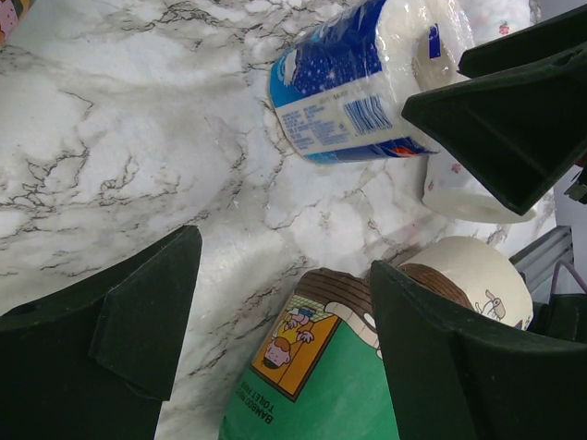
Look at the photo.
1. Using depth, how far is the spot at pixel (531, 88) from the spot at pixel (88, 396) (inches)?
6.9
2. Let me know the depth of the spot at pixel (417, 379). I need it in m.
0.100
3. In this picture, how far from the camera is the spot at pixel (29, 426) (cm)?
5.3
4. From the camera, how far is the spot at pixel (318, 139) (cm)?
26.4
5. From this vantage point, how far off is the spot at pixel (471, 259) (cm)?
32.2
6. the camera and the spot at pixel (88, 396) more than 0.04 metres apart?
yes
